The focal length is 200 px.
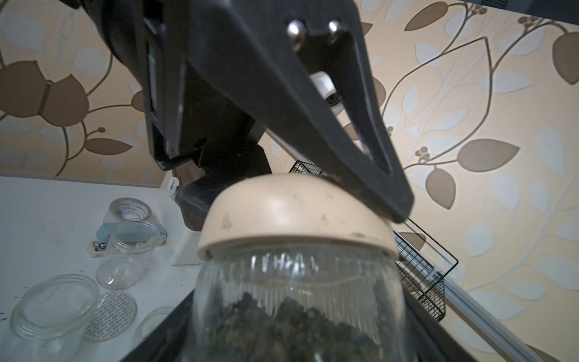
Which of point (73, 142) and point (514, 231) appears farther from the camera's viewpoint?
point (73, 142)

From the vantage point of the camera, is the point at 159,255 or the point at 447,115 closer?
the point at 447,115

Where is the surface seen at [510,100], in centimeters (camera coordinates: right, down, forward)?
(45.8, -15.1, 42.7)

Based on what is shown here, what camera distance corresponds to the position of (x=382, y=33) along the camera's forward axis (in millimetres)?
601

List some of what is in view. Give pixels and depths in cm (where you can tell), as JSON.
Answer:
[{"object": "dotted lid", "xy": [109, 312], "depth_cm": 40.1}, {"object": "ribbed glass jar", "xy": [294, 279]}, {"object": "tea leaves", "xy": [291, 326]}]

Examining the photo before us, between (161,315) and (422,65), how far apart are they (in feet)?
2.773

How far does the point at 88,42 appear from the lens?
1.685 ft

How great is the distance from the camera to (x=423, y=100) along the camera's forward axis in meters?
0.517

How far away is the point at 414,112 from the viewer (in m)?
0.523

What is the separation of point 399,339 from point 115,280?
23.76 inches

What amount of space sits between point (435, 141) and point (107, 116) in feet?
3.039

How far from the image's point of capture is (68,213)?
0.514 metres

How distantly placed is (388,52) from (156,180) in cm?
94.1

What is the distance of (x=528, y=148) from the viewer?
0.403 m

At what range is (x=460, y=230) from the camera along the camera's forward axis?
441mm

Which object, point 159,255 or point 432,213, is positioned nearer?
point 432,213

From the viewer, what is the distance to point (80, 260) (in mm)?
449

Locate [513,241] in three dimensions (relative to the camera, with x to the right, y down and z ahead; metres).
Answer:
(0.432, 0.118, 0.398)
